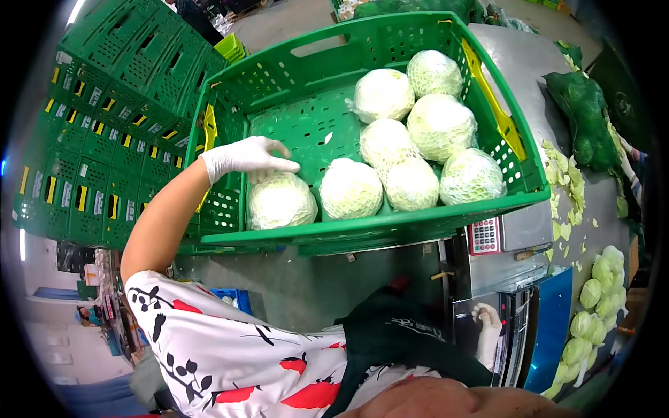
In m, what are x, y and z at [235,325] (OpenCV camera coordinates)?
(-0.111, 0.138, 0.206)

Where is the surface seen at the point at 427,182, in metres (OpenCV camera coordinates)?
(0.158, -0.041, 0.326)

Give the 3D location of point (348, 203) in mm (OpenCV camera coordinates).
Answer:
(30, -7, 354)

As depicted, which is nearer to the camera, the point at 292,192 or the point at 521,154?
the point at 521,154

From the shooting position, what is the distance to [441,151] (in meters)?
0.336

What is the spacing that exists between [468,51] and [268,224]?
1.654ft

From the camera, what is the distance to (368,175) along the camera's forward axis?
36.4 centimetres

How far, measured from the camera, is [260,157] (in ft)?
0.993

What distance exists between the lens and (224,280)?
1.615 meters

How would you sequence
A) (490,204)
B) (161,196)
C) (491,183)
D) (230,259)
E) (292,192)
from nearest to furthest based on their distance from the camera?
(490,204), (161,196), (491,183), (292,192), (230,259)

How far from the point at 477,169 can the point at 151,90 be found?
1108 mm

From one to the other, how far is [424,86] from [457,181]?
0.209m

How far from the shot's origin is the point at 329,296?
143.7cm

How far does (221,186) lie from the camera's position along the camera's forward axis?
464mm

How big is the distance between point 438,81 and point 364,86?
0.153 metres

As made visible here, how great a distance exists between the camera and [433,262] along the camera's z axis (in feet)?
3.979

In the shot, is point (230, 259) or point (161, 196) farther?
point (230, 259)

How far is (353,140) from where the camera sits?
0.481m

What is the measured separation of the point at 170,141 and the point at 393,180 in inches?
47.43

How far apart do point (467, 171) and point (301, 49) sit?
15.58 inches

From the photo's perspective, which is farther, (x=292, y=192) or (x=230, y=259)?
(x=230, y=259)

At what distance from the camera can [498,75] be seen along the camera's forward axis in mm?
201

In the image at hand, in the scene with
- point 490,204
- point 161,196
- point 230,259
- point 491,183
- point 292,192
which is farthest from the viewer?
point 230,259
